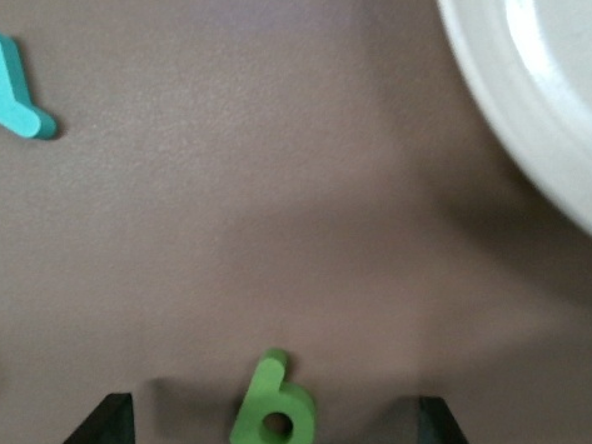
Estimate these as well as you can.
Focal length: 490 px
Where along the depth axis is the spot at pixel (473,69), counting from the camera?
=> approximately 10.8 centimetres
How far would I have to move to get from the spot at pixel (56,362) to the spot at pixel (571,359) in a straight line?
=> approximately 16.1 centimetres
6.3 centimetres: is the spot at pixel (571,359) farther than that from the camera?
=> yes
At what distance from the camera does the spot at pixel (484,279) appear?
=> approximately 13.9 centimetres
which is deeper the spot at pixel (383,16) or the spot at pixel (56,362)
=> the spot at pixel (56,362)
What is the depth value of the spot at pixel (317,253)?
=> approximately 14.5 centimetres
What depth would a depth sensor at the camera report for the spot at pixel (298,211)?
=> approximately 14.4 centimetres
